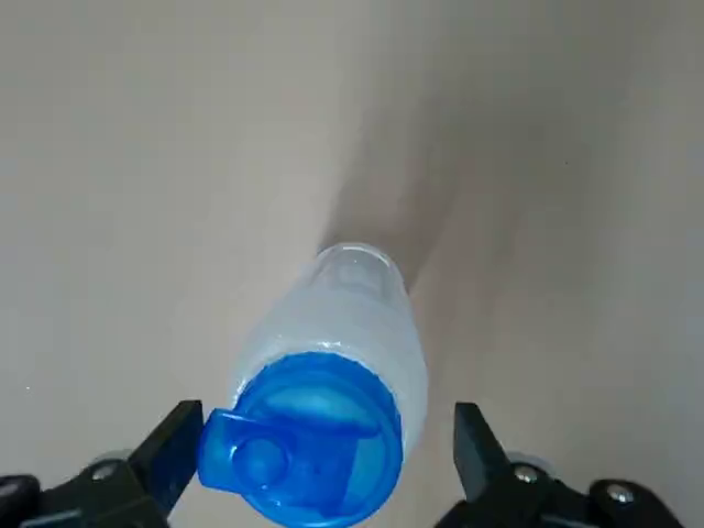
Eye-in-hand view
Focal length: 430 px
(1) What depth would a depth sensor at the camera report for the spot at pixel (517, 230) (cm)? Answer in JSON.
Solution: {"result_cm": 36.0}
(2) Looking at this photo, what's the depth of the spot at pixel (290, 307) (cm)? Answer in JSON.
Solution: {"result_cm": 19.3}
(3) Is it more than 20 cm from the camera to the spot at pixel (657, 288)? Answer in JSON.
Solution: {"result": true}
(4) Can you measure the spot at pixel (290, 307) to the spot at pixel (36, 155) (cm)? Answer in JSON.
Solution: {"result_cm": 32.0}
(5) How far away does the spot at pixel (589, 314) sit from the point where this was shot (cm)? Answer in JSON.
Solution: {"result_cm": 37.0}
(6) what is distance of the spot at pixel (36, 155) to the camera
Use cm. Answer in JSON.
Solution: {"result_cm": 36.3}
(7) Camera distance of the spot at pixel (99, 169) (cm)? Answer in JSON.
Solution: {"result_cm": 36.3}
